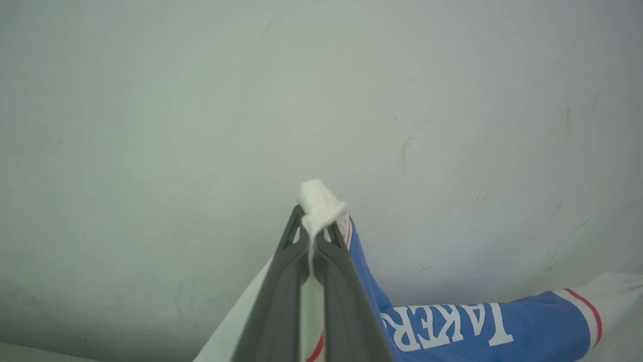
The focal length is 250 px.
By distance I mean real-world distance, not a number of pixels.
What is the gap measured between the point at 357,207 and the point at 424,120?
89mm

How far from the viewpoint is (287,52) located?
0.16 m

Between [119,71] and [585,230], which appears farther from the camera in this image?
[585,230]

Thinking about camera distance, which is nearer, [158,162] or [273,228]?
[158,162]

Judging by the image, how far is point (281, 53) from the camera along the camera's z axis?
15.7 cm

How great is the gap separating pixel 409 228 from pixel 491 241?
94 millimetres

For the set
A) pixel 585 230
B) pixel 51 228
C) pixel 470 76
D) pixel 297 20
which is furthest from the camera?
pixel 585 230

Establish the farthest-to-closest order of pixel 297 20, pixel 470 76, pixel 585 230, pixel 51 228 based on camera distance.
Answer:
pixel 585 230 > pixel 51 228 > pixel 470 76 > pixel 297 20

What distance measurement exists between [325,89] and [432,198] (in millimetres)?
134

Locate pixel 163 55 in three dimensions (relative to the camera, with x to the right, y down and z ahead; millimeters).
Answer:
(-99, -75, 153)

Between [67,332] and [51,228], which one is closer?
[51,228]

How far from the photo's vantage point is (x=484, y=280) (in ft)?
0.92

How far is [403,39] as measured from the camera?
0.516 feet

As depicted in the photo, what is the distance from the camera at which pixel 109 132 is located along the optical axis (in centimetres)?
17.4

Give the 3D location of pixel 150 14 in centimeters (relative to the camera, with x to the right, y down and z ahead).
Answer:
(-10.1, -9.5, 14.1)

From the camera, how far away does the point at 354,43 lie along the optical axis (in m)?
0.16

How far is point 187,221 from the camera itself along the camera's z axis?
0.21 m

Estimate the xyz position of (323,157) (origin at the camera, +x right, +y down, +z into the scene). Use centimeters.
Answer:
(0.2, -1.3, 19.4)

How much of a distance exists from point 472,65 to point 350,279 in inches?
6.86

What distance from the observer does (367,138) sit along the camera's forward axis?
18.9 centimetres

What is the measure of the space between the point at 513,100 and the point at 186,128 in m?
0.24

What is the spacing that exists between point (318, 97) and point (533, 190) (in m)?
0.21

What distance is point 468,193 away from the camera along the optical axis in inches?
8.66
